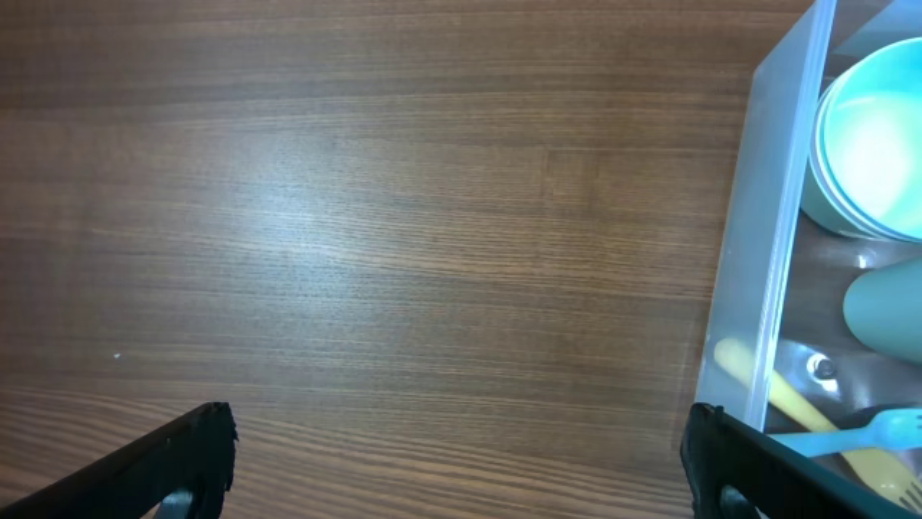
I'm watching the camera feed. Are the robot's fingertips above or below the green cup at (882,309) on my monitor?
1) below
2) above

1)

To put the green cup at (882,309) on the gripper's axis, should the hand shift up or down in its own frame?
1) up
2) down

2)

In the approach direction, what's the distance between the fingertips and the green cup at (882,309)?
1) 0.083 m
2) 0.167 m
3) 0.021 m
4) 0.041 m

2)

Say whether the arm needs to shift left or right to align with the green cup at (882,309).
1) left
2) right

2)

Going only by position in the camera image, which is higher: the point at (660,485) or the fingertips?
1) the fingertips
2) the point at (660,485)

1)

